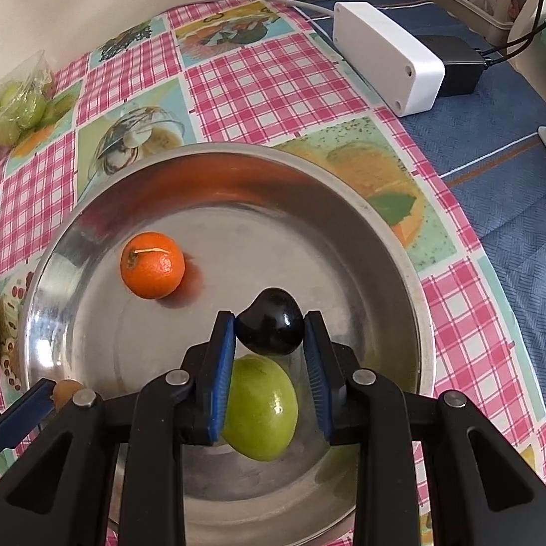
Q: To bring the dark plum to the big steel tray at [396, 248], should the robot move it toward the left or the right side of the image?
A: Right.
Q: Is the dark plum broader than 4 cm?
A: No.
Q: Horizontally, relative to the green fruit at [262, 413], is the big steel tray at [396, 248] left or right in the picture?
A: Right.
Q: In this photo, which way must the dark plum travel vertically to reach the green fruit at [262, 413]: up or down?
A: Down.
Q: The big steel tray at [396, 248] won't move. To reach it, does the green fruit at [262, 413] go up or down in the image?
A: Up.
